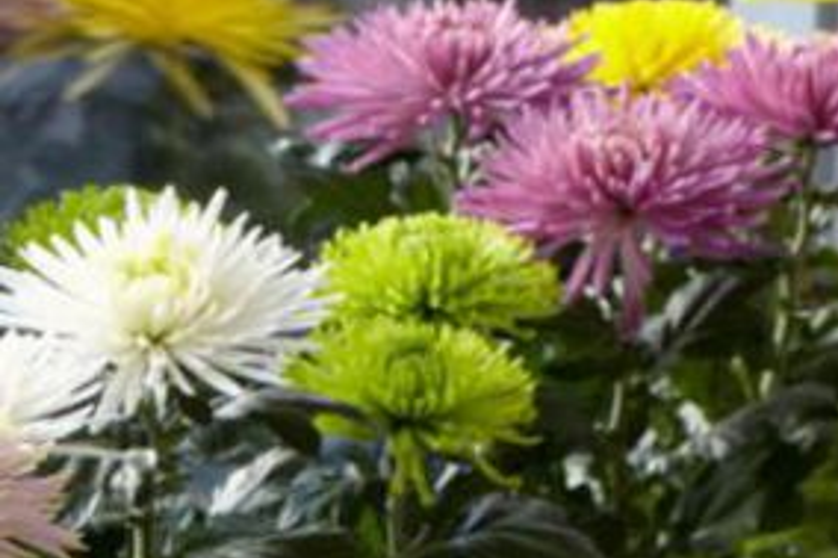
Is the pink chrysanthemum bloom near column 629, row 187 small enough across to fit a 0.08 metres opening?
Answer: no
